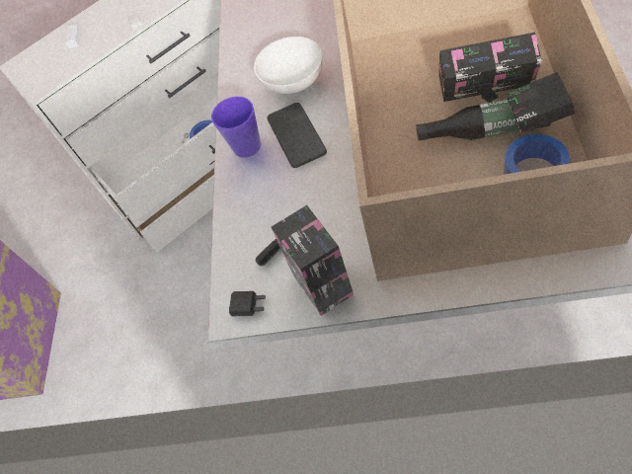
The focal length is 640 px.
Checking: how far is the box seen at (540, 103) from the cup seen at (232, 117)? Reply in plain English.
The box seen at (540, 103) and the cup seen at (232, 117) are 56.9 cm apart.

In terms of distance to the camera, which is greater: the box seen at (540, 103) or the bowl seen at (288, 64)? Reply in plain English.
Of the box seen at (540, 103) and the bowl seen at (288, 64), the more remote from the camera is the bowl.

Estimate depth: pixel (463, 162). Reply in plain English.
Seen from the camera, pixel (463, 162) lies at a depth of 115.8 cm.

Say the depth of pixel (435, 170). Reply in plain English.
The distance from the camera to pixel (435, 170) is 116.0 cm.

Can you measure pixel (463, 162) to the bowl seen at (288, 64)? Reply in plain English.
The distance of pixel (463, 162) from the bowl seen at (288, 64) is about 45.6 cm.

